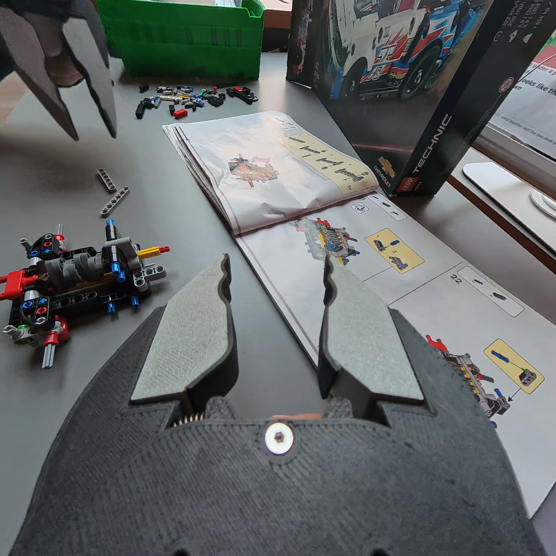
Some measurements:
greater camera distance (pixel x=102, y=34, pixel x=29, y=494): Pixel x=102, y=34
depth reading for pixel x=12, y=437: 5in
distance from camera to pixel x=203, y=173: 11in
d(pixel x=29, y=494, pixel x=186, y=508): 6in
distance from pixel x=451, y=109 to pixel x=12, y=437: 16in
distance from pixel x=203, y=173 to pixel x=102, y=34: 6in
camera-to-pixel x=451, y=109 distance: 8in
